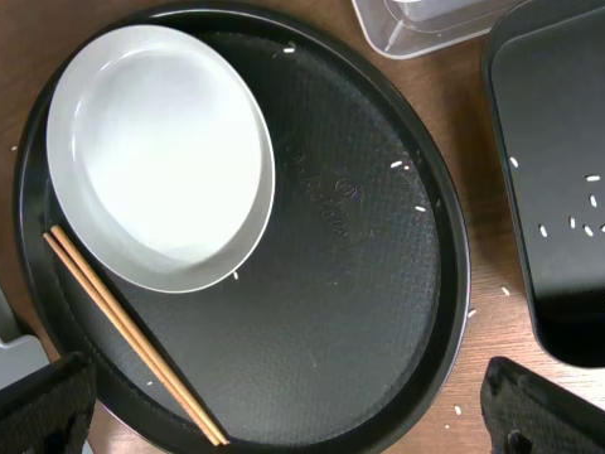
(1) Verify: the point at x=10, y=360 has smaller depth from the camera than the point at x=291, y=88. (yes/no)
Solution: no
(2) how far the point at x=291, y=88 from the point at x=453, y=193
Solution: Roughly 11.9 centimetres in a straight line.
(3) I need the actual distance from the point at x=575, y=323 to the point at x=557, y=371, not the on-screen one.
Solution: Straight line: 3.8 centimetres.
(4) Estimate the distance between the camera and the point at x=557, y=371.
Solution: The depth is 26.4 centimetres.
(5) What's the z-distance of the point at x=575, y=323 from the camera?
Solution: The point at x=575, y=323 sits about 24.8 centimetres away.
